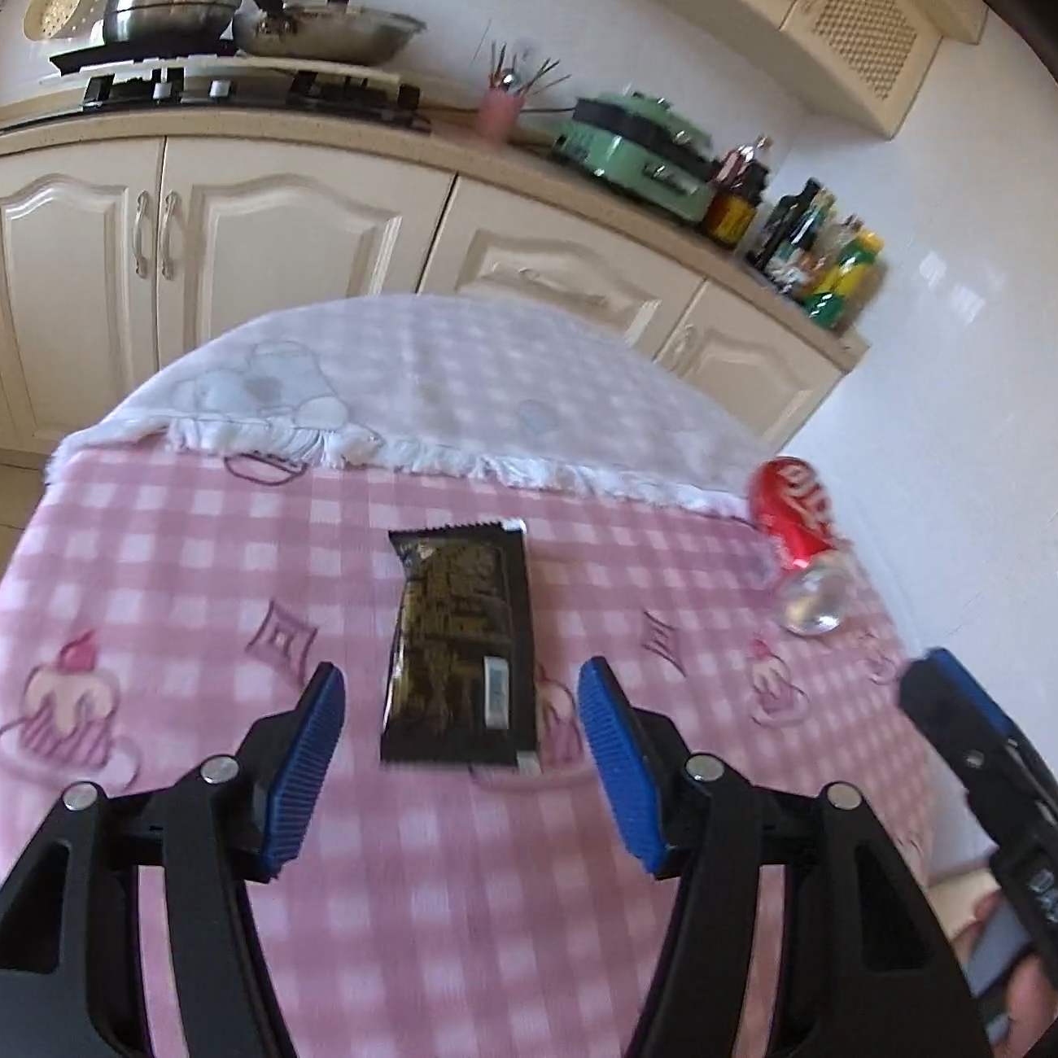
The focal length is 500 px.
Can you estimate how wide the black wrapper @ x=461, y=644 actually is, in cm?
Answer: I'd estimate 5.1cm.
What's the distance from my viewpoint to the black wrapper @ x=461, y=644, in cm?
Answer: Around 16.8cm.
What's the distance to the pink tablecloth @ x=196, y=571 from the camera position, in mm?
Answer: The camera is 160mm from the pink tablecloth @ x=196, y=571.
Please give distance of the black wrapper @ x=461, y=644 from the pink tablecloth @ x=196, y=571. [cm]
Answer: ~9.7cm
